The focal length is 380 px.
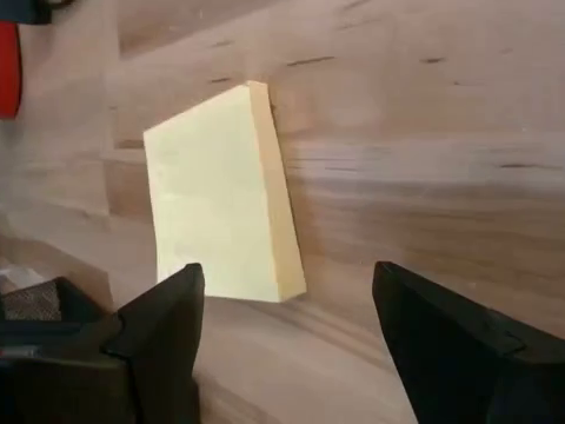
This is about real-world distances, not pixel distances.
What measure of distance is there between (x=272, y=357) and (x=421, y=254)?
0.285ft

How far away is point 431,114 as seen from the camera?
10.6cm

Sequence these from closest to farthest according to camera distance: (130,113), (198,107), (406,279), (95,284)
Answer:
(406,279) → (198,107) → (130,113) → (95,284)

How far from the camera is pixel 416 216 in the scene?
0.376 ft

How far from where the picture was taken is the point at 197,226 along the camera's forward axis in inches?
6.43

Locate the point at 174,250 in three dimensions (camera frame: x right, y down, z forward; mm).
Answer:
(-51, 18, 176)

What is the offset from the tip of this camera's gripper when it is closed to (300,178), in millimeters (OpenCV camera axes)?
(3, -31, 30)

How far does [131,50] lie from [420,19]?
5.99 inches

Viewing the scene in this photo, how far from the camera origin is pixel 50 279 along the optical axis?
1.232 feet

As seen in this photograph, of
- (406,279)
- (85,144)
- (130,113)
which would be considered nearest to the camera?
(406,279)

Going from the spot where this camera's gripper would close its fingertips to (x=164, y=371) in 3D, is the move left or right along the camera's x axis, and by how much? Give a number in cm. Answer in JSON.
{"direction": "left", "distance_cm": 2.6}

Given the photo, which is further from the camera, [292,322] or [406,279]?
[292,322]

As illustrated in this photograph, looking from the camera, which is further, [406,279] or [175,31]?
[175,31]

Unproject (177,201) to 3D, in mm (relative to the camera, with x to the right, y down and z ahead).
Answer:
(-48, -4, 170)

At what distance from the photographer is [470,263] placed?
10.7 centimetres

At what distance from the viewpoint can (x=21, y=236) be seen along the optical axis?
423mm

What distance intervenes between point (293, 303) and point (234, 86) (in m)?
0.087

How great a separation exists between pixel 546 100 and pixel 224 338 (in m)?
0.161

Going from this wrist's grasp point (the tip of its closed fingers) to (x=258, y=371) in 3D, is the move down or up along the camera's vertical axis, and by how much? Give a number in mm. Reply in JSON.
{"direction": "down", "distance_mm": 56}

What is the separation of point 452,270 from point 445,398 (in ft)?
0.142

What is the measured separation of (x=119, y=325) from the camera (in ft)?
0.210

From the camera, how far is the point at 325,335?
0.479 feet

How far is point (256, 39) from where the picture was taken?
0.459ft

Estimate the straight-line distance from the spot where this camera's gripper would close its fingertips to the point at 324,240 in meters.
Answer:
0.032

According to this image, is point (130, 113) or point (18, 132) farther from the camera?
point (18, 132)

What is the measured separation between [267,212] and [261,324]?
59 mm

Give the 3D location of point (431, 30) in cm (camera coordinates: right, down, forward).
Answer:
(3.9, -4.7, 10.2)
